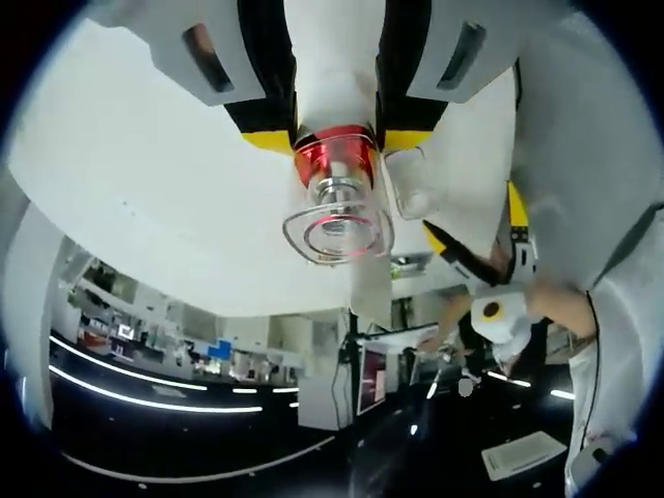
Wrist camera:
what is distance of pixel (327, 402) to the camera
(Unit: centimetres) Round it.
369 centimeters
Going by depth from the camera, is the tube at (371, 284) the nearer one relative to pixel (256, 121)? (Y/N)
N
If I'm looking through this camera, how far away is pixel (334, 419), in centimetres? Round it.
347 centimeters
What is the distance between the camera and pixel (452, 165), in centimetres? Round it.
24 centimeters
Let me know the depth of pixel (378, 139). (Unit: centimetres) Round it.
10 centimeters
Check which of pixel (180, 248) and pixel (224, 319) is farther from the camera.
pixel (224, 319)
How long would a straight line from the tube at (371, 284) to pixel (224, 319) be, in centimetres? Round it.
266 centimeters
